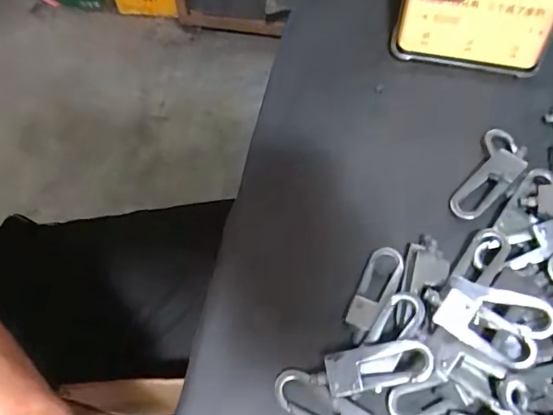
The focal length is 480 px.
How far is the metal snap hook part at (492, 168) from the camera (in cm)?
22.4
